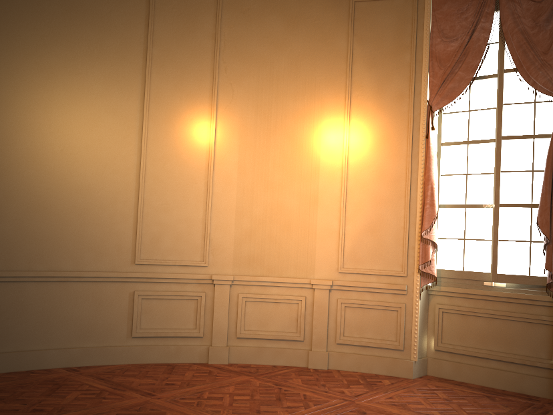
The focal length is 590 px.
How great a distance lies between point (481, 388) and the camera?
523cm

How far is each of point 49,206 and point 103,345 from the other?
1408 mm

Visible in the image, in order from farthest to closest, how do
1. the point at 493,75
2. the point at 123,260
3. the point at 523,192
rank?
the point at 123,260, the point at 493,75, the point at 523,192

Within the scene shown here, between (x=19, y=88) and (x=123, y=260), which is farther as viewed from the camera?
(x=123, y=260)

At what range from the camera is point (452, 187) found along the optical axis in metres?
5.72

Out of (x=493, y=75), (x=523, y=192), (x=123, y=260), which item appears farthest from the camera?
(x=123, y=260)

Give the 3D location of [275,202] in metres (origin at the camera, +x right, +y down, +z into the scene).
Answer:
(-0.01, -0.05, 6.11)

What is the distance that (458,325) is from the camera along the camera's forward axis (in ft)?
18.3

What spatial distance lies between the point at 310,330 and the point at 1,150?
3302 mm

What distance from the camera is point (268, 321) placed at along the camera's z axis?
605 centimetres

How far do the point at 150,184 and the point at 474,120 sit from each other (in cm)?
324

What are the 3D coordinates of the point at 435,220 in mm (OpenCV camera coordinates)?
(1509, 120, 5535)

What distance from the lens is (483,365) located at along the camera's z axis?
17.6 feet

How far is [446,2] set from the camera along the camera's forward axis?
5637mm

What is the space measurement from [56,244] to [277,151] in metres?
2.29

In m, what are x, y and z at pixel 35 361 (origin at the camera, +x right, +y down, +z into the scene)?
(-2.16, 1.39, 5.51)

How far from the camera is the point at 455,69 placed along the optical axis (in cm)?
552

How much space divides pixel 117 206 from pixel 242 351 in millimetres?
1888

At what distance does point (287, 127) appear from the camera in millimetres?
6143

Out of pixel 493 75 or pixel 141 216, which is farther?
pixel 141 216

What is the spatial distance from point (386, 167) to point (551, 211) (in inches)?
65.3

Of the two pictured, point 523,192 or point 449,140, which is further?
point 449,140

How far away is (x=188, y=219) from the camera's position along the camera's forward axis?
608 cm
